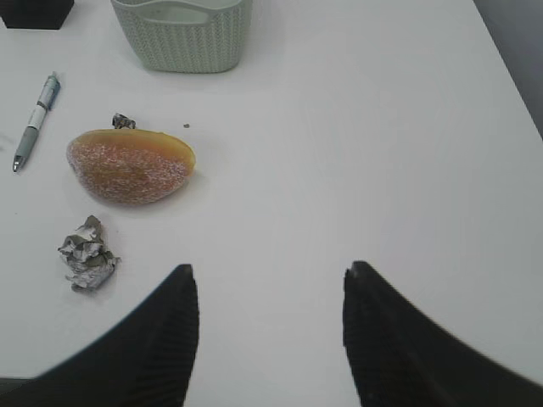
Judging by the photo, is the paper scrap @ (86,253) more to the left or more to the right than the basket @ (176,36)?
A) left
B) right
A

left or right: which way should the bread move to be centred horizontally in the shot?
A) left
B) right
B

Estimate the width of the bread: is it below 0.04 metres?
A) Yes
B) No
B

Image-space vertical direction needed to move the basket @ (176,36) onto the paper scrap: up or down?
A) down
B) up
A

Relative to the photo, should the paper scrap be pushed down or up so it arrives at the bread?
A) up
B) down
A

